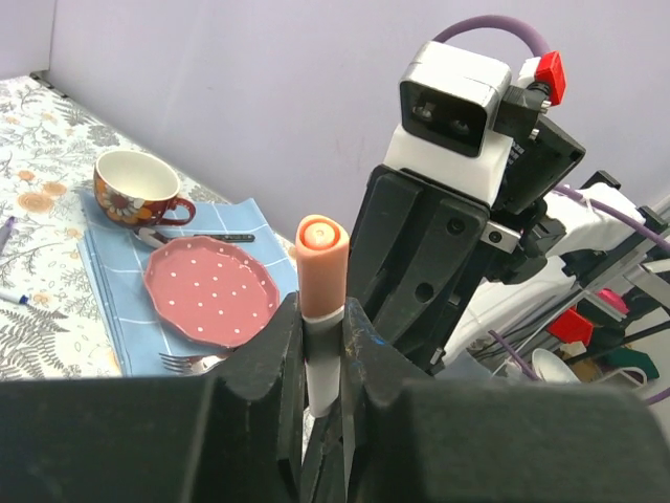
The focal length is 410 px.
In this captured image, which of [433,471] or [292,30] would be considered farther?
[292,30]

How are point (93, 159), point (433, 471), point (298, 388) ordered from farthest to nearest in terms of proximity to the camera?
point (93, 159) → point (298, 388) → point (433, 471)

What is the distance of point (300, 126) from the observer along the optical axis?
72.0 cm

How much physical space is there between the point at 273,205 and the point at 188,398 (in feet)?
2.585

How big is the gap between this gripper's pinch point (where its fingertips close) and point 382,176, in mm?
78

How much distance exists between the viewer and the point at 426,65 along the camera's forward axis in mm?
170

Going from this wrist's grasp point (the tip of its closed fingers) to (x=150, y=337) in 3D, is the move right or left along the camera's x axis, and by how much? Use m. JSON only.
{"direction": "left", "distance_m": 0.211}

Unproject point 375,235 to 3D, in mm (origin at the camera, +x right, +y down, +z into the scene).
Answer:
(23, -10, 195)

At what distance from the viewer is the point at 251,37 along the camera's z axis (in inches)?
26.21

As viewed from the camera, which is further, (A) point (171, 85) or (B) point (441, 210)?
(A) point (171, 85)

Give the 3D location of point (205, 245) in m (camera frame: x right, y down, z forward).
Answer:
(-0.187, -0.015, 0.636)

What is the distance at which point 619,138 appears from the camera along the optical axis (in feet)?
2.041

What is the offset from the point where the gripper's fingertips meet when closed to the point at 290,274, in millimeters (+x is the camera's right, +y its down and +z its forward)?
(-60, 14, 547)

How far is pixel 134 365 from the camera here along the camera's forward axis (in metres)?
0.450

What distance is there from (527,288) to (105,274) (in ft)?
1.712

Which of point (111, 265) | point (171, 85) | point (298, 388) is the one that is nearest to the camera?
point (298, 388)

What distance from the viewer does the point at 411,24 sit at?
1.990 feet

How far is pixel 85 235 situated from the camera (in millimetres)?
552

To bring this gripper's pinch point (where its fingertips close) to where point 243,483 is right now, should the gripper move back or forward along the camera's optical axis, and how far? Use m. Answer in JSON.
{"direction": "back", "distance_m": 0.095}

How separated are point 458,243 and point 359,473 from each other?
0.440ft

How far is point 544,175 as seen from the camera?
0.231 m

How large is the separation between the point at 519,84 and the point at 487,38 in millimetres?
512

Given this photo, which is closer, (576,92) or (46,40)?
(576,92)

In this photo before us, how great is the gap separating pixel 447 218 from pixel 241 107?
0.631 m

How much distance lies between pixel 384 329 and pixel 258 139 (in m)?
0.632

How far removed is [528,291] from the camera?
0.499 metres

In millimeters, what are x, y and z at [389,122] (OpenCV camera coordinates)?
(105, -222, 684)
